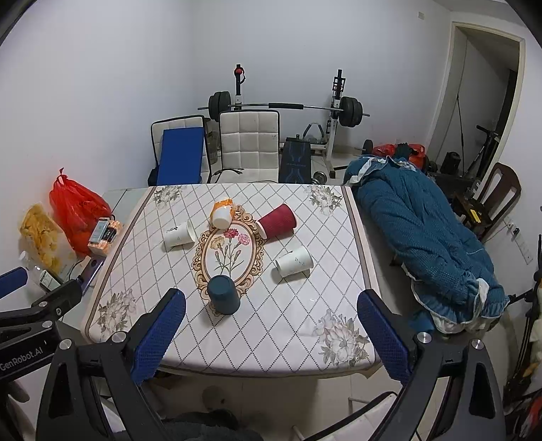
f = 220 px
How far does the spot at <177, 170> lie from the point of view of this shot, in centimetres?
About 127.2 cm.
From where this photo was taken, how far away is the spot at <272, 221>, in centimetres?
About 65.1 cm.
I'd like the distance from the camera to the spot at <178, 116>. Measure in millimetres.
About 1653 mm.
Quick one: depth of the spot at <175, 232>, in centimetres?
About 62.5 cm.
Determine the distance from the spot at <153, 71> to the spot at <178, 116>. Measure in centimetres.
About 57.5 cm.
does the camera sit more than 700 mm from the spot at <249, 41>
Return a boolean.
True
